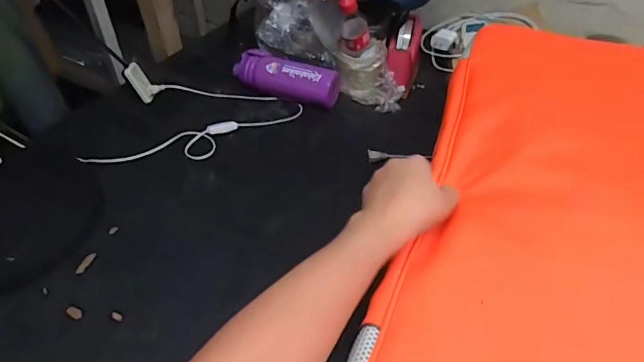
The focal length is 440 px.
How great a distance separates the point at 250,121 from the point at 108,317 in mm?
455

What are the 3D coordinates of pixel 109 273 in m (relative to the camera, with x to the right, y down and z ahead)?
(-0.304, 0.132, 0.625)

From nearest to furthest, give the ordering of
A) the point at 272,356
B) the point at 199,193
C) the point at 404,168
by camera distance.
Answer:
the point at 272,356, the point at 404,168, the point at 199,193

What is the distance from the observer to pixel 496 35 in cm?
64.9

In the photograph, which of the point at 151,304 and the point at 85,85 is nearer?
the point at 151,304

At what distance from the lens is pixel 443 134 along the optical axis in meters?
0.510

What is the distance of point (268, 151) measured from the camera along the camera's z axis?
0.817 metres

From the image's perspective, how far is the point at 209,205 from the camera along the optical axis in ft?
2.286

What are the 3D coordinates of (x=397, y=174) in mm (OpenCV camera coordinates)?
(67, -6, 388)

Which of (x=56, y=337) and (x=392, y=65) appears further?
(x=392, y=65)

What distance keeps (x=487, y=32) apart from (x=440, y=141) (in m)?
0.260

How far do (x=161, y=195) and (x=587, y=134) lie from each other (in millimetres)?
594

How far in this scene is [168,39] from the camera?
4.006 feet

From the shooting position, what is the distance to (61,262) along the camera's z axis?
625mm

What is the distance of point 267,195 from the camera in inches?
29.35

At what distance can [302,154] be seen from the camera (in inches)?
32.40

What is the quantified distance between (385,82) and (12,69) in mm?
887

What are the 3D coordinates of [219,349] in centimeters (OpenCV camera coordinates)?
(-6.3, 10.4, 26.9)

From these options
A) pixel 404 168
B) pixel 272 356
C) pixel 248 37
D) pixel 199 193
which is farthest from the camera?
pixel 248 37

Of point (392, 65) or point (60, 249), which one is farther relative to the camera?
point (392, 65)

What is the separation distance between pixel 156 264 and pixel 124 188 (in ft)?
0.566

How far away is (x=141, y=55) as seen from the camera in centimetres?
141.9

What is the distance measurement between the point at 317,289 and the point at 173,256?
387mm
